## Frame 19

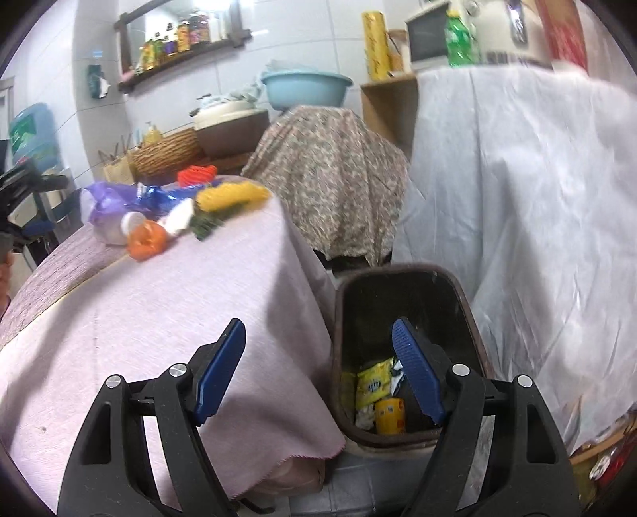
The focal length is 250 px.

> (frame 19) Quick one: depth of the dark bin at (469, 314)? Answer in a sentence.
It's roughly 31.1cm from the lens.
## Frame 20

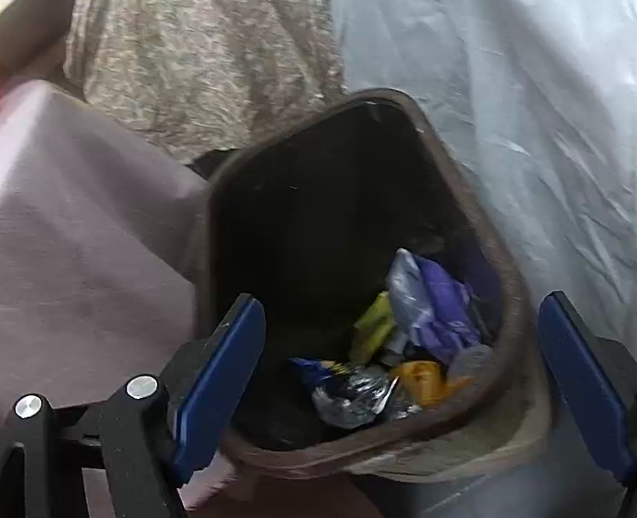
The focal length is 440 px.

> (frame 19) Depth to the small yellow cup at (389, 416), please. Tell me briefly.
42.0cm or so.
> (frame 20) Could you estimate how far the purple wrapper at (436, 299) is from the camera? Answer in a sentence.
That's 45.0cm.
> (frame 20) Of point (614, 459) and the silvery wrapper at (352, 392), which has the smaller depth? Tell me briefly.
Point (614, 459), it seems.
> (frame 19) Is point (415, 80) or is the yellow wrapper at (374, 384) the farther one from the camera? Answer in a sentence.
The more distant is point (415, 80).
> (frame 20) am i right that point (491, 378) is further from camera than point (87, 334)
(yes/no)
no
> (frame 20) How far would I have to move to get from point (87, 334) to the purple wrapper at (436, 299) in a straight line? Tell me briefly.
Around 34.0cm, point to point.
